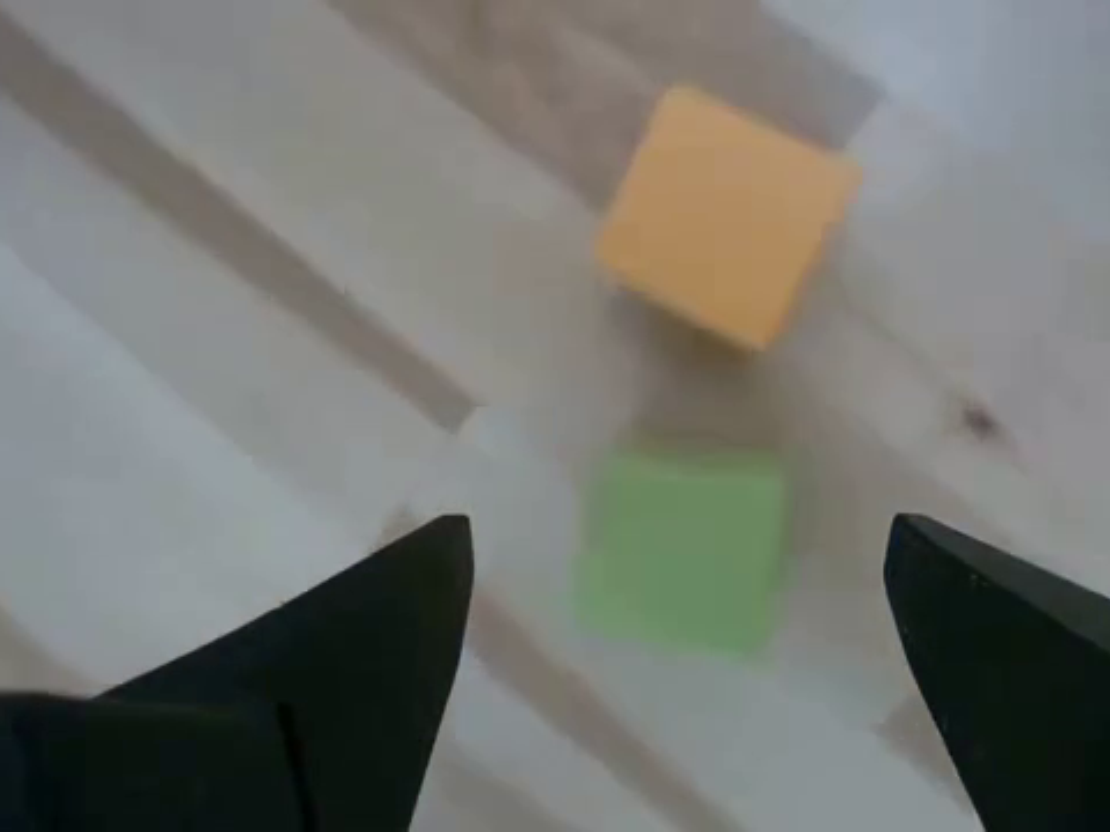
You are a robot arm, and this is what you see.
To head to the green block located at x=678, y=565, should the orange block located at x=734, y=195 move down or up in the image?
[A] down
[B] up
[A]
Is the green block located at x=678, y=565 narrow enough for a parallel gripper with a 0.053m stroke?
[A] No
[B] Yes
[B]
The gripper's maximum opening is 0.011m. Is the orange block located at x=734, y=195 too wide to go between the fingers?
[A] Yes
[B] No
[A]
